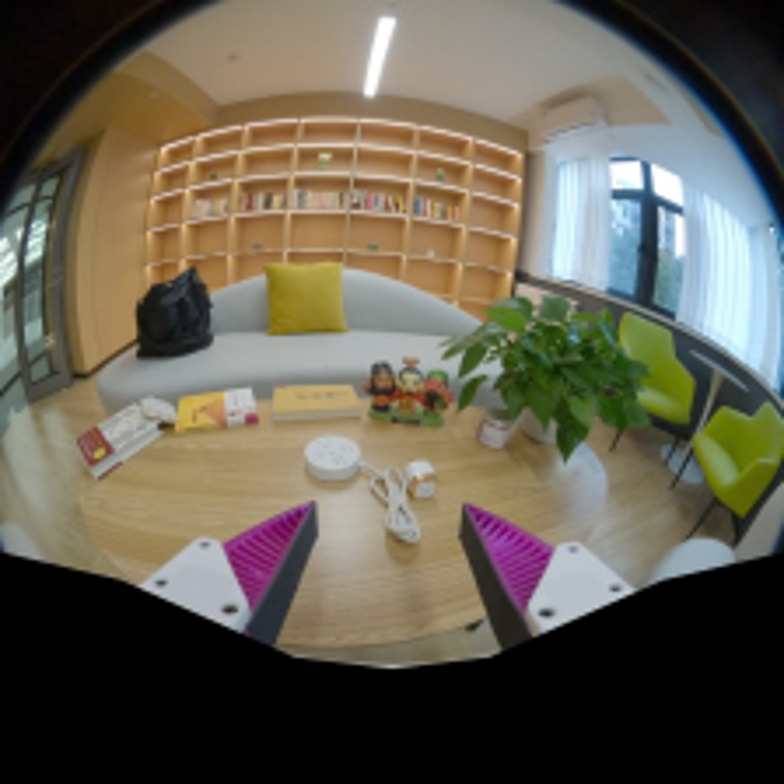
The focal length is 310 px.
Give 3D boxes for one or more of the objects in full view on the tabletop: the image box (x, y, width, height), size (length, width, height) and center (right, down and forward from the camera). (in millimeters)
1. white power cable: [360, 462, 60, 80], [163, 64, 31], [5, 167, 454] mm

